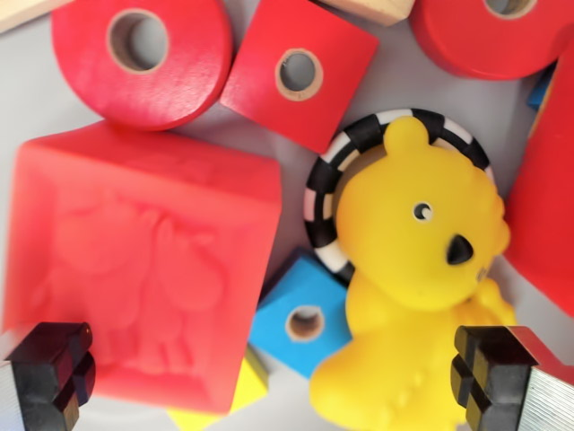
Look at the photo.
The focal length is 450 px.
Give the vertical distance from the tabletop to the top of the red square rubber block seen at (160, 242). 5.4 cm
